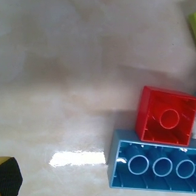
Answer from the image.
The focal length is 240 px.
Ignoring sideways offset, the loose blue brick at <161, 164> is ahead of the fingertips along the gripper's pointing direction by 4.8 centimetres.
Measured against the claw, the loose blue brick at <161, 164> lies right.
